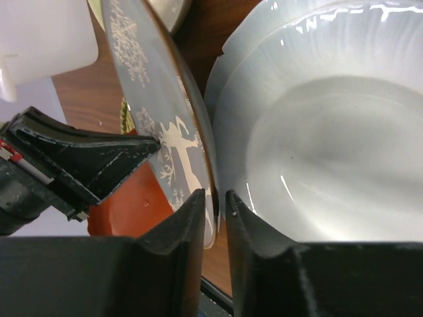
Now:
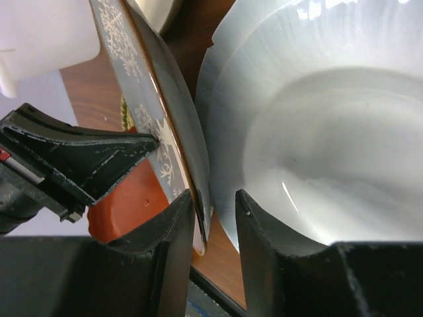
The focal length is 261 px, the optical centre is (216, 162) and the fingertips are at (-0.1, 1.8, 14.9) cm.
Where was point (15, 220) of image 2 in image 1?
[19, 221]
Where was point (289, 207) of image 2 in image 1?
[288, 201]
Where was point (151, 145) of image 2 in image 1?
[153, 147]
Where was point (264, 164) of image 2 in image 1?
[264, 163]
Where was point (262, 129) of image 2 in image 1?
[263, 131]
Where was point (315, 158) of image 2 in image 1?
[311, 155]
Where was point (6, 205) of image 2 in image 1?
[14, 206]
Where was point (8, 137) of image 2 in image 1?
[20, 139]
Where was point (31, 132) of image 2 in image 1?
[42, 134]
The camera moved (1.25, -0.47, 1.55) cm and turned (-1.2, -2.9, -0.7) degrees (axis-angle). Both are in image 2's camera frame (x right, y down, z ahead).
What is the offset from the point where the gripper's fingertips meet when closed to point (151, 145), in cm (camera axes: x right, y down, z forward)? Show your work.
Same point in image 1: (153, 147)
Lens distortion: small
Without the rotation = (153, 147) rotated by (1.2, 2.9, 0.7) degrees = (167, 141)
Shift in x = 167 − 151 = 16 px
Pixels from centre = 167 − 216 = -49 px
Depth = (focal length × move right − pixels from centre × move ahead) ÷ shift = (261 × 1.25 − (-49) × 1.55) ÷ 16 = (326.25 − (-75.95)) ÷ 16 = 402.2 ÷ 16 = 25.1 cm
Right of the camera = (x − centre x) × depth ÷ focal length = (151 − 216) × 25.1 ÷ 261 = -6.3 cm
Down from the camera = (y − centre y) × depth ÷ focal length = (145 − 162) × 25.1 ÷ 261 = -1.6 cm
From the fingertips = (right, down, depth) − fingertips = (-6.3, -1.6, 25.1) − (-0.1, 1.8, 14.9) = (-6.2, -3.4, 10.2) cm
Between the fingers? no
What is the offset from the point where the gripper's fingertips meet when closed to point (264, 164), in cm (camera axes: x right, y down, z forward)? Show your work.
Same point in image 1: (264, 163)
Lens distortion: small
Without the rotation = (264, 163) rotated by (1.2, 2.9, 0.7) degrees = (278, 158)
Shift in x = 278 − 264 = 14 px
Pixels from centre = 278 − 216 = 62 px
Depth = (focal length × move right − pixels from centre × move ahead) ÷ shift = (261 × 1.25 − 62 × 1.55) ÷ 14 = (326.25 − 96.1) ÷ 14 = 230.15 ÷ 14 = 16.4 cm
Right of the camera = (x − centre x) × depth ÷ focal length = (264 − 216) × 16.4 ÷ 261 = 3.0 cm
Down from the camera = (y − centre y) × depth ÷ focal length = (164 − 162) × 16.4 ÷ 261 = 0.1 cm
From the fingertips = (right, down, depth) − fingertips = (3.0, 0.1, 16.4) − (-0.1, 1.8, 14.9) = (3.1, -1.7, 1.5) cm
Between the fingers? no
